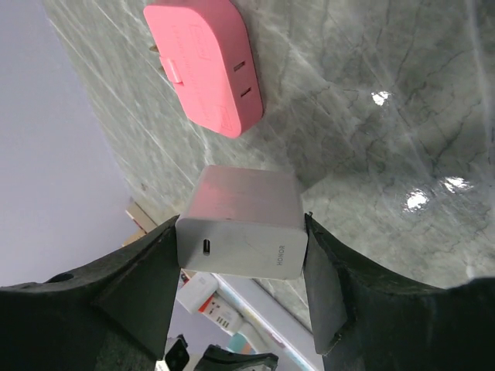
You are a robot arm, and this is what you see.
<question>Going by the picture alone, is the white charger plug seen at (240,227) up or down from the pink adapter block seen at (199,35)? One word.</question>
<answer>down</answer>
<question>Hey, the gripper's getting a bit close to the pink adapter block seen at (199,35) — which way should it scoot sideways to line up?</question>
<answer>left</answer>
